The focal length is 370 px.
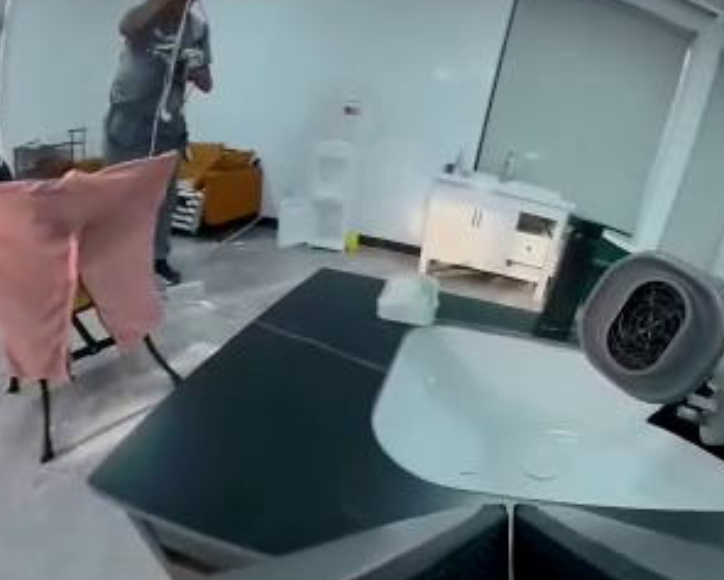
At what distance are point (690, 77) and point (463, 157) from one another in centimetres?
209.9

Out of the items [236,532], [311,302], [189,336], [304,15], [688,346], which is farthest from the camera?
[304,15]

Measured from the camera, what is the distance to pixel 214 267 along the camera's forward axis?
258.9 centimetres

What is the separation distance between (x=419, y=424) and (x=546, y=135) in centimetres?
309.6

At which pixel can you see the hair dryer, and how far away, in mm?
(661, 329), 128 mm

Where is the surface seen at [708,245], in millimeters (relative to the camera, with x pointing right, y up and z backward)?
(3170, 515, -2468)

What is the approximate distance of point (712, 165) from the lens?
224.3 cm

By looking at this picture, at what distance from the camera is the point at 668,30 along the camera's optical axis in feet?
6.78

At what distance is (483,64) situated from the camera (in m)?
2.66

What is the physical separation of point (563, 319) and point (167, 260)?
8.860 feet

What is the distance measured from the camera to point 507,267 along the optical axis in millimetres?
2610

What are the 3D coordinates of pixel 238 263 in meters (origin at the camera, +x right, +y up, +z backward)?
(-0.858, 0.188, -2.713)

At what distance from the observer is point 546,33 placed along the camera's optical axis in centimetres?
246.8

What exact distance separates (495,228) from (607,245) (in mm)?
834

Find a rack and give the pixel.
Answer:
(91, 343)

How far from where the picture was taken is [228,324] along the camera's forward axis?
1.97 meters

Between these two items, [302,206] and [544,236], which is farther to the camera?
[302,206]

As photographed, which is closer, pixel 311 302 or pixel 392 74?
pixel 311 302

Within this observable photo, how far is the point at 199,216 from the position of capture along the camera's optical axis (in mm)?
2975
